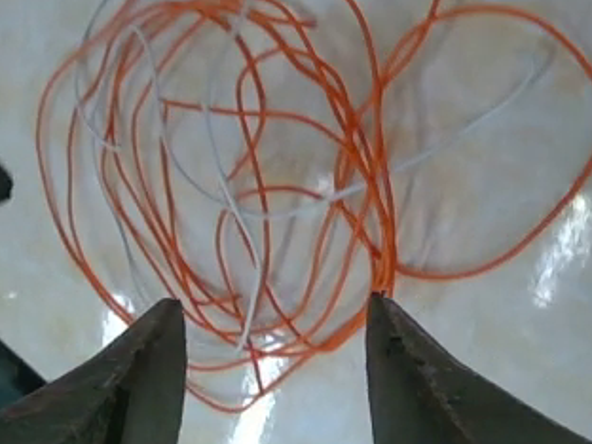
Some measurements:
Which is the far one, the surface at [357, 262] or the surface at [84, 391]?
surface at [357, 262]
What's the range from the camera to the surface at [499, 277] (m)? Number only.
0.231
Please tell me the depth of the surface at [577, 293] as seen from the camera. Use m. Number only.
0.217
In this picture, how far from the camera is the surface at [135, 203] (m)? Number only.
0.317
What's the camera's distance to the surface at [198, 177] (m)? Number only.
0.296
